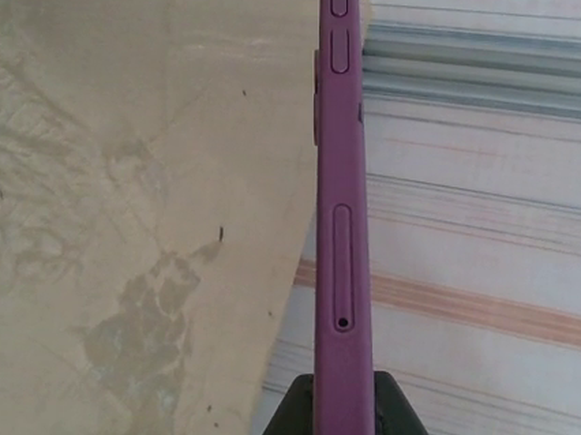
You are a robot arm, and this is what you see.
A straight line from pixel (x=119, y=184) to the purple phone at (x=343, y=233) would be 18.2 cm long.
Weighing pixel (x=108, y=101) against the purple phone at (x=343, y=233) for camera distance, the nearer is the purple phone at (x=343, y=233).
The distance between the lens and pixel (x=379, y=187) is 55.8 cm.
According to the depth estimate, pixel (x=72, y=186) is 21.6 cm from the camera.
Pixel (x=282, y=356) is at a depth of 52.6 cm.
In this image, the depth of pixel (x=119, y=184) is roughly 24.1 cm.
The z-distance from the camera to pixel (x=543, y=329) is 46.8 cm.
